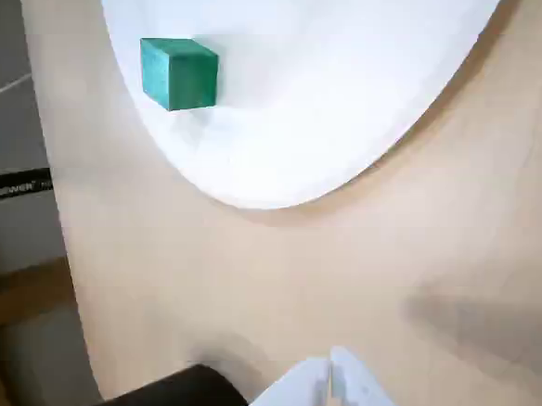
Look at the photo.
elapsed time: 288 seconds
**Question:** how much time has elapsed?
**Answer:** 288 seconds have elapsed.

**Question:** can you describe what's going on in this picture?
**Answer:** a green block sits near the edge of a round white plate on a light wooden table. the pale tips of a gripper poke in at the bottom, next to something dark and rounded. past the table's left edge there's a grey area with a black strip that has white lettering on it.

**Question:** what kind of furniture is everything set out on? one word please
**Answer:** table

**Question:** How far back from the lens is the plate located at (x=351, y=86) (m)? Round it.
**Answer:** 0.10

**Question:** Find the distance between the green cube located at (x=179, y=73) and the camera. [m] Round it.
**Answer:** 0.12

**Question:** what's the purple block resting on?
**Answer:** the block is green, and it's on a white plate

**Question:** how far away is point (x=408, y=18) from the camera in this shot
[m] Round it.
**Answer:** 0.09

